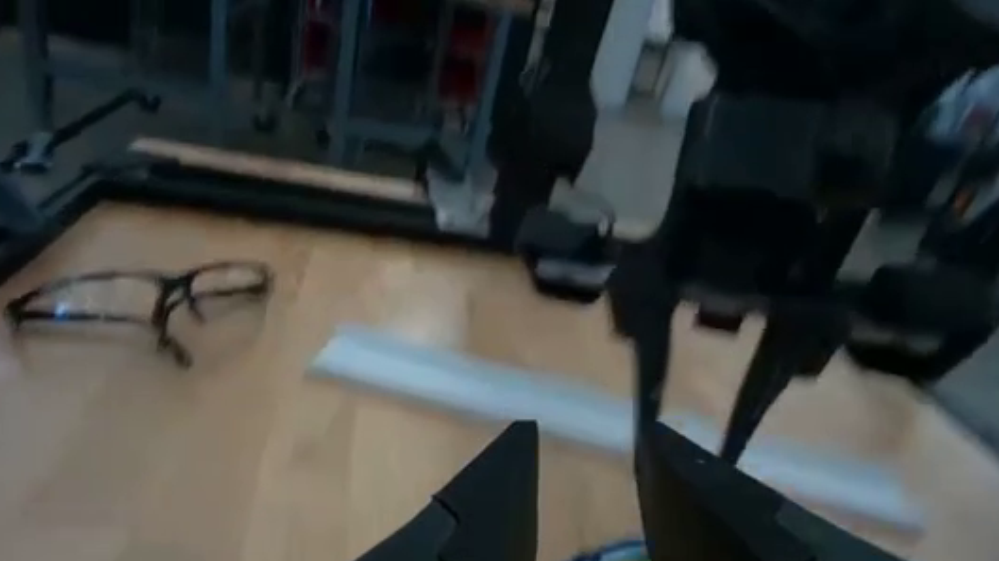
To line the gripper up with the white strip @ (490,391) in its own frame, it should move 4.3 cm left and 11.1 cm down.
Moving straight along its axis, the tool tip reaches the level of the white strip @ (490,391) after 26.6 cm.
